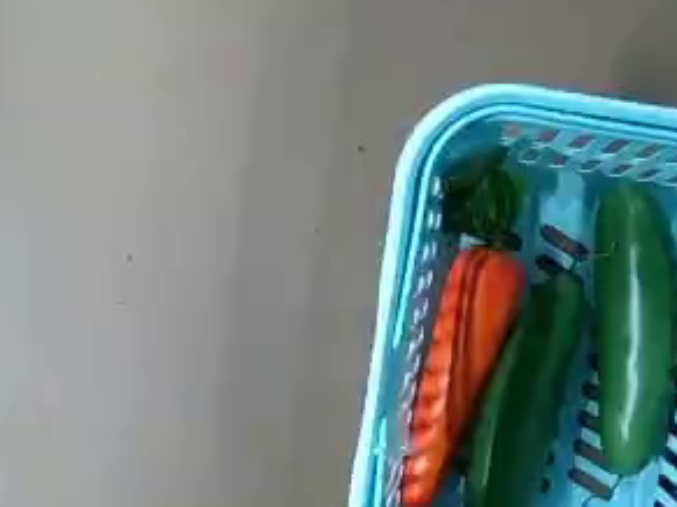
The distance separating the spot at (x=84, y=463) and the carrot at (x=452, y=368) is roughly 24.2 cm.
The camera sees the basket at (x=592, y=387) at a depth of 53.9 cm.
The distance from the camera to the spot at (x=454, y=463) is 54.1 cm.
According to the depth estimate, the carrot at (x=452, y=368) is 51.2 cm from the camera.
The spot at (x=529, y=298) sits 52.6 cm from the camera.
